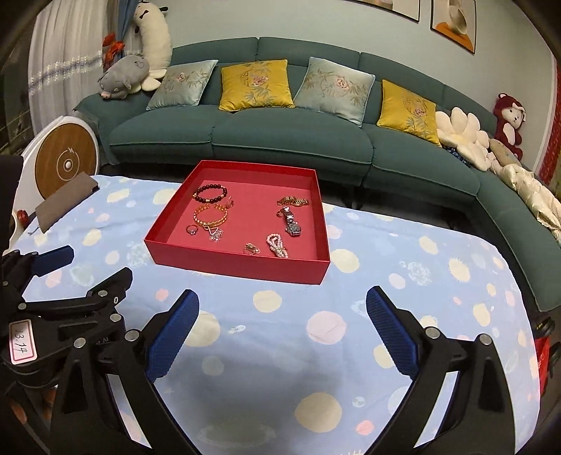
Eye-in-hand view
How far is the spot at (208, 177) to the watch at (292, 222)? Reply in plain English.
The spot at (208, 177) and the watch at (292, 222) sit about 0.216 m from each other.

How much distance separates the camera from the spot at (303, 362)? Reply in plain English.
The scene depth at the spot at (303, 362) is 0.197 m.

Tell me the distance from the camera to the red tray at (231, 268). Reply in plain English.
From the lens, the red tray at (231, 268) is about 0.261 m away.

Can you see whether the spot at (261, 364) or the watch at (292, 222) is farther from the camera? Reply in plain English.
Of the spot at (261, 364) and the watch at (292, 222), the more distant from the viewpoint is the watch at (292, 222).

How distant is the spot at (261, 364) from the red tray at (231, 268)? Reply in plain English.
The distance of the red tray at (231, 268) from the spot at (261, 364) is about 0.122 m.

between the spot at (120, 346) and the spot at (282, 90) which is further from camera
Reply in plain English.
When the spot at (120, 346) and the spot at (282, 90) are compared by camera distance, the farther is the spot at (282, 90).

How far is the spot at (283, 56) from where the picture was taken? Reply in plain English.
The spot at (283, 56) sits 1.099 m from the camera.

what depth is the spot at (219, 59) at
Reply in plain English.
The distance from the camera to the spot at (219, 59) is 1.130 m.

